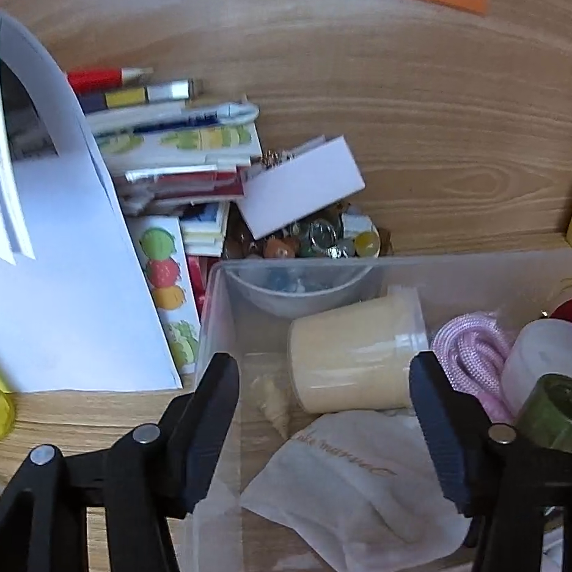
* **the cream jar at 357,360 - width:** 6.7 centimetres.
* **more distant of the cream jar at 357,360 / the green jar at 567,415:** The cream jar.
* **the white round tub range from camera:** 17.1 centimetres.
